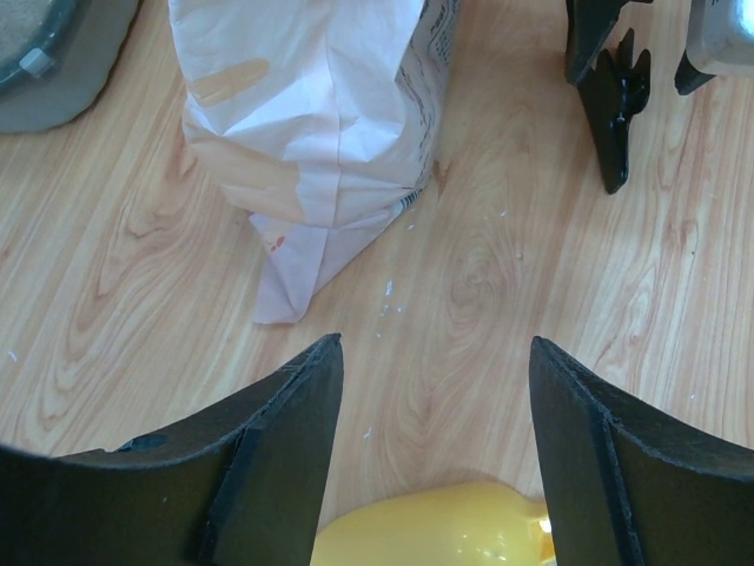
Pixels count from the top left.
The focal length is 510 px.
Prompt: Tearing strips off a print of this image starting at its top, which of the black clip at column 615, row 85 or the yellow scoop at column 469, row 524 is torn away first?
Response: the black clip

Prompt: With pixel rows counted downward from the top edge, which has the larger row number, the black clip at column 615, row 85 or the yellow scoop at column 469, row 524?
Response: the yellow scoop

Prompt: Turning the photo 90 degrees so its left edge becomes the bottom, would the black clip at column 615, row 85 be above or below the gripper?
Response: above

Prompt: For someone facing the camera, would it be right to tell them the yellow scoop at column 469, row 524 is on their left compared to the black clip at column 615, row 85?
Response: no

